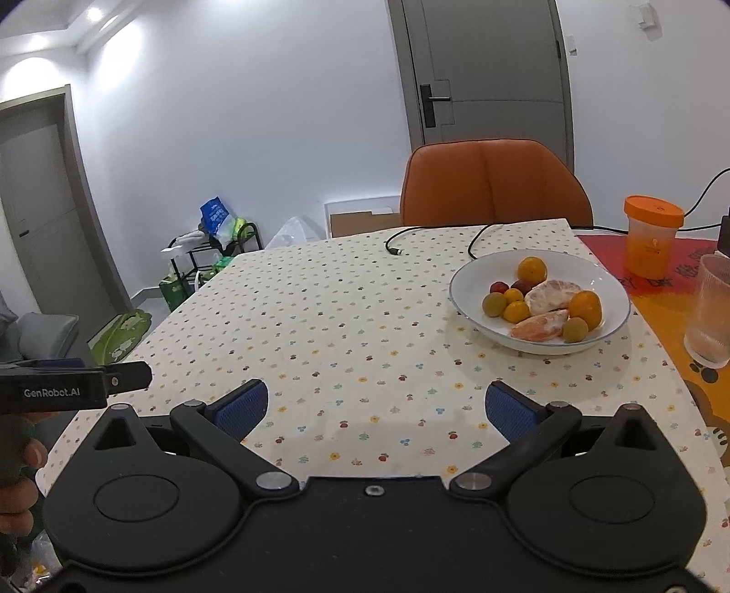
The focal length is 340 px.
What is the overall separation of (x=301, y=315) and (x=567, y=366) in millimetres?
328

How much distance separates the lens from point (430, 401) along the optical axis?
0.929 feet

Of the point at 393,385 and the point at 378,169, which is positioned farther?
the point at 378,169

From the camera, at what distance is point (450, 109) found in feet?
4.965

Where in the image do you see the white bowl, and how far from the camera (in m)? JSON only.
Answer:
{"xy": [475, 269], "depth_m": 0.411}

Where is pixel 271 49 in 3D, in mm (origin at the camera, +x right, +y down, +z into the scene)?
(-576, -1403, 1452)

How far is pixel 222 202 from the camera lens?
1972 mm

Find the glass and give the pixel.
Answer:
(710,310)

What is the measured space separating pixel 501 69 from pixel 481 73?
11.4 cm

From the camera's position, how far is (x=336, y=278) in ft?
1.719

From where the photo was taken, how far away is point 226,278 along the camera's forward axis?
2.005 ft

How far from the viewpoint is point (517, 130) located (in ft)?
4.920

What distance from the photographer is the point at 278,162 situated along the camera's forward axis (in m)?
1.800

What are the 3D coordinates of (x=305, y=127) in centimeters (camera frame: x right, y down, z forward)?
(-37.9, -95.6, 167.9)

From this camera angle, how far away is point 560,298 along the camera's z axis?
351 mm

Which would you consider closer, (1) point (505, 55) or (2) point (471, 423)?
(2) point (471, 423)

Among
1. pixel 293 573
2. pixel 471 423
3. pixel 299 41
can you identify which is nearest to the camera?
pixel 293 573

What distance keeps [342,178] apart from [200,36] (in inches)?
53.64

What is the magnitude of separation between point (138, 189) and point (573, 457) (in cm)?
279.8

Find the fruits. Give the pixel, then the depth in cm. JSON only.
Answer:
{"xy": [543, 301], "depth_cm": 35.2}
